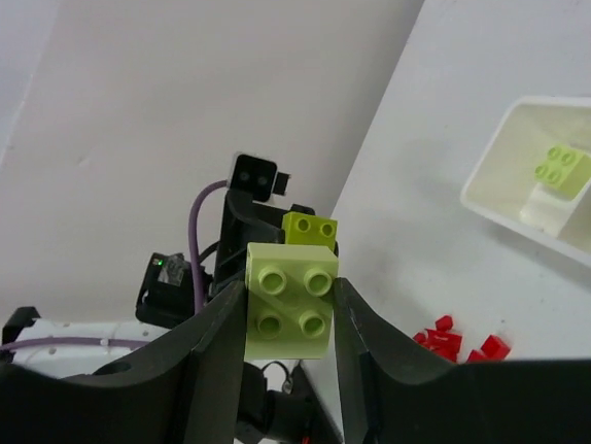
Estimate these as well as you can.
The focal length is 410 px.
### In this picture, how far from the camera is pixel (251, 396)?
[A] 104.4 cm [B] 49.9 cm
[B]

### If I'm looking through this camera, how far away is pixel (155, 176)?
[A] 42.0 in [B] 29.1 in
[B]

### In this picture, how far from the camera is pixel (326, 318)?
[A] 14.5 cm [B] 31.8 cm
[A]

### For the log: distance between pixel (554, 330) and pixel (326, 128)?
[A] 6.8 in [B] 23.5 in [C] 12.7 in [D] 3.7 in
[B]

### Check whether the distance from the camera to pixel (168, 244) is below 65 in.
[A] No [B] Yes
[B]

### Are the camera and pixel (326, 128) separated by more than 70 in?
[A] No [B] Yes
[A]

